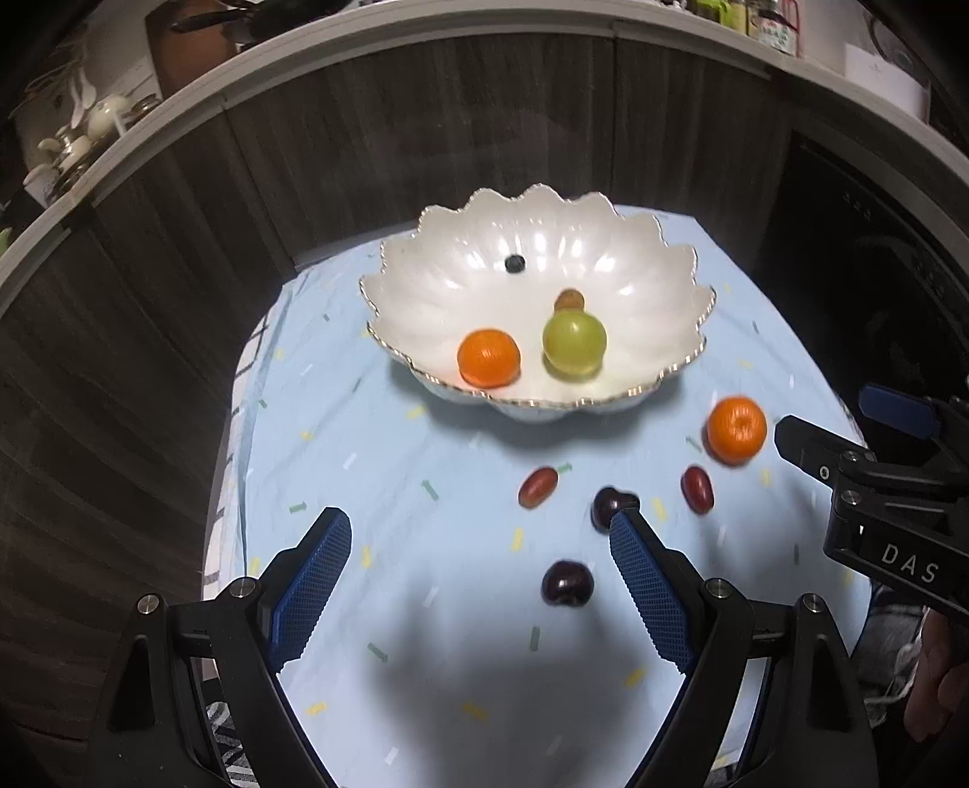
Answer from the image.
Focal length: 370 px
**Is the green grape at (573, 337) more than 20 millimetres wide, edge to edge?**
Yes.

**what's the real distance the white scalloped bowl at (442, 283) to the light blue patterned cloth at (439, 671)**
Around 32.8 centimetres.

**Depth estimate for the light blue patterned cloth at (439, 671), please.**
Around 18.0 centimetres.

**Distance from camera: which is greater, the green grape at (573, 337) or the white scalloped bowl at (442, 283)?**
The white scalloped bowl.

